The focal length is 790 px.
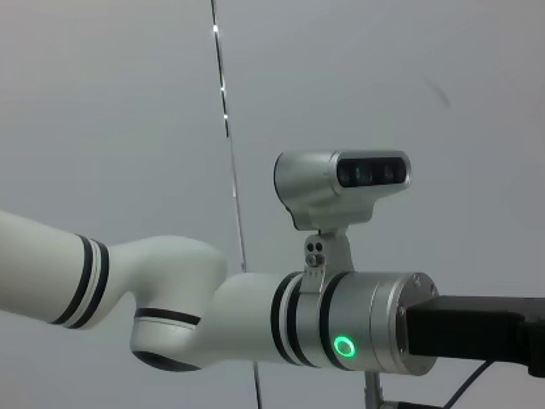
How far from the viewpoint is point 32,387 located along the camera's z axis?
789 mm

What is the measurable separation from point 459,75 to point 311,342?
1.673 feet

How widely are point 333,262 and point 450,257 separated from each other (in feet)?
1.37

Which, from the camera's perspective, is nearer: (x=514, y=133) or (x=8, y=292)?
(x=8, y=292)

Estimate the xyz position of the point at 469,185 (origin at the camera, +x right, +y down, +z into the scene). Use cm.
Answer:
(21.7, -2.1, 88.1)

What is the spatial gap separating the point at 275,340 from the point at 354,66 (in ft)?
1.51

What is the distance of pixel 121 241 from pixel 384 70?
1.121ft

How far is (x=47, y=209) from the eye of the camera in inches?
31.95

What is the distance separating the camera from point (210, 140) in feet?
2.77

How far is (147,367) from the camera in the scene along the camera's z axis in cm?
80.9

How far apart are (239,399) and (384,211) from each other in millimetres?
253

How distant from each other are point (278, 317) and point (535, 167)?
0.51 m

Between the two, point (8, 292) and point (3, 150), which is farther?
point (3, 150)

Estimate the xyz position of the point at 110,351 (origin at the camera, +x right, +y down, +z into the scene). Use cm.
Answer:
(-16.5, 15.1, 80.5)

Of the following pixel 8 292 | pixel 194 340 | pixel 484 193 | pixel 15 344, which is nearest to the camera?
pixel 8 292

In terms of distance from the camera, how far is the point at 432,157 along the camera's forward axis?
87.7 cm

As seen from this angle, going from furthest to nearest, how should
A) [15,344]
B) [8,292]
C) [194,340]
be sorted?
[15,344] → [194,340] → [8,292]

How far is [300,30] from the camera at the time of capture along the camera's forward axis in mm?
870

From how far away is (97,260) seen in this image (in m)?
0.50

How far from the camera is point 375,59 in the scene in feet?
2.88

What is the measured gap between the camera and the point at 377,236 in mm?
861

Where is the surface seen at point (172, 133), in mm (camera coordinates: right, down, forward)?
(-106, -76, 838)
